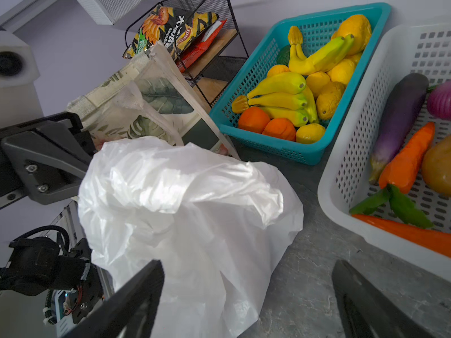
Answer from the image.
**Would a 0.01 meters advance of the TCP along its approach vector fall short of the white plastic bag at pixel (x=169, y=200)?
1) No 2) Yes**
2)

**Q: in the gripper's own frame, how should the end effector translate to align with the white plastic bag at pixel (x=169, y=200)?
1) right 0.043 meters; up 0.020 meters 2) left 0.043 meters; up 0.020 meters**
2)

